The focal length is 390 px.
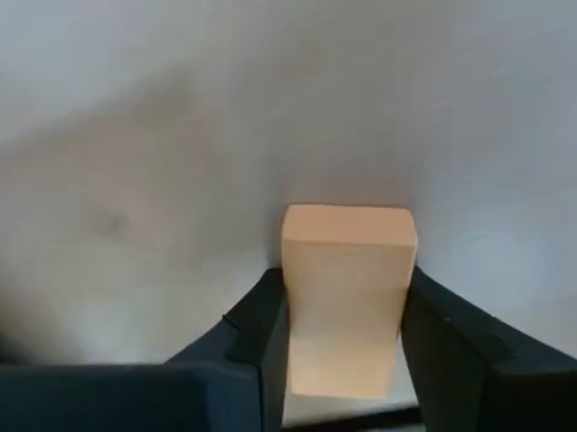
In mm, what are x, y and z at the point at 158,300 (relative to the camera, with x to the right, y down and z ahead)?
(-47, 31, 141)

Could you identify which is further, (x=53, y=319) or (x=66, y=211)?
(x=53, y=319)

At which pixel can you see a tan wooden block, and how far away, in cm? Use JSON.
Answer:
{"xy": [348, 294], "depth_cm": 9.7}

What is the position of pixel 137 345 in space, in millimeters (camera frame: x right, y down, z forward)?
(-61, 52, 158)

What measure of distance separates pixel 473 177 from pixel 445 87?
0.027 meters

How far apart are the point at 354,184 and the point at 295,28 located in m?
0.042

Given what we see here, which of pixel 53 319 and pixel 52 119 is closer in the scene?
pixel 52 119

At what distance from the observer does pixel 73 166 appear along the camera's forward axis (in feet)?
0.355

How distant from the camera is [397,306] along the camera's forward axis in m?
0.092

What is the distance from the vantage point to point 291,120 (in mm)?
96

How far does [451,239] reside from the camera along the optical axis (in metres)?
0.115

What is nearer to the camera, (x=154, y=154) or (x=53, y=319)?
(x=154, y=154)

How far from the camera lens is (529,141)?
9.4cm

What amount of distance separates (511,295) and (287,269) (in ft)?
0.275

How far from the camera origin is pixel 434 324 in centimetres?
7.0

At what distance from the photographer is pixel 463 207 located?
0.108m

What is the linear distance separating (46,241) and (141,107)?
62 millimetres

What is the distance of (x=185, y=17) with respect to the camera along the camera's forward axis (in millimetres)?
83
